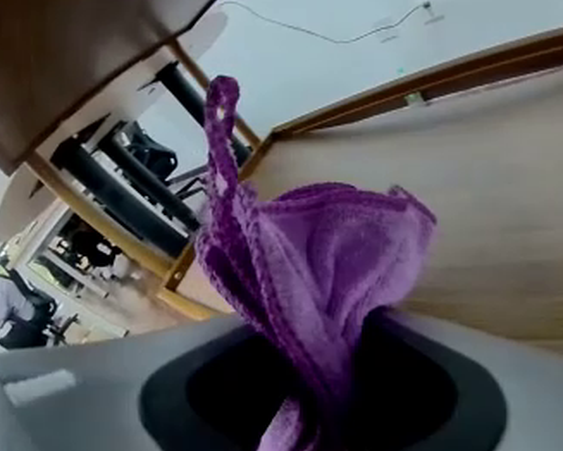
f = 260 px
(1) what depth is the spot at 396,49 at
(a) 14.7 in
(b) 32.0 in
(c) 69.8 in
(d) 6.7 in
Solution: (b) 32.0 in
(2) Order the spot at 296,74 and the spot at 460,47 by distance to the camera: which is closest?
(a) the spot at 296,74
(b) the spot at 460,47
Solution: (b) the spot at 460,47
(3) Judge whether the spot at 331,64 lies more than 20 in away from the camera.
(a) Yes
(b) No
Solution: (a) Yes
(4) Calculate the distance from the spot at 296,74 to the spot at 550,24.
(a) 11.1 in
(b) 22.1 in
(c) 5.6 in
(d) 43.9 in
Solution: (d) 43.9 in
